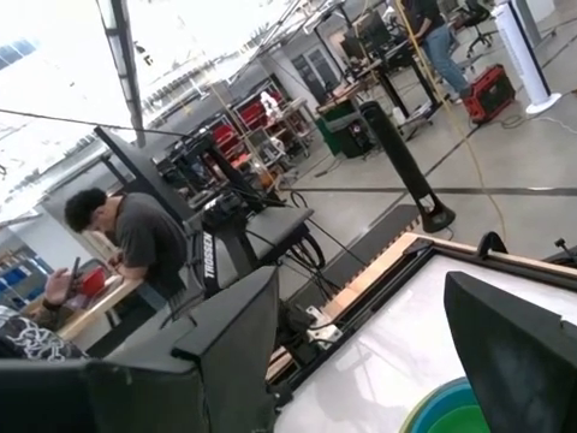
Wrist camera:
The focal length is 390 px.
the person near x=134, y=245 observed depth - 191 centimetres
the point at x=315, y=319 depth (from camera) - 89 centimetres
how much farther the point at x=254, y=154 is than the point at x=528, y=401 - 466 centimetres
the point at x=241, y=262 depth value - 76 centimetres
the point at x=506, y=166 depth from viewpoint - 258 centimetres
